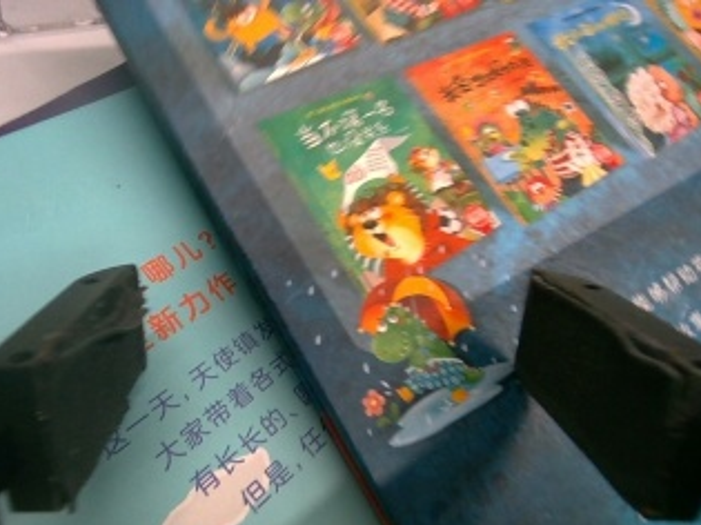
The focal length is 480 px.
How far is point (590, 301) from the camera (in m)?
0.075
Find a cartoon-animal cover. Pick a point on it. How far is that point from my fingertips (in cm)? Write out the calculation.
Where the fingertips would meet: at (324, 299), depth ~ 11.4 cm
Cartoon-animal cover: at (544, 152), depth ~ 12.8 cm
Forward = object depth - fingertip depth = 12.8 - 11.4 = 1.4 cm
Right of the fingertips ~ 6.0 cm
Down from the fingertips ~ -3.8 cm
Straight-line distance = sqrt(forward**2 + right**2 + down**2) = sqrt(1.4**2 + 6.0**2 + (-3.8)**2) = 7.2 cm
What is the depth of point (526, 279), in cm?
11.3
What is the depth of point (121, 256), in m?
0.112
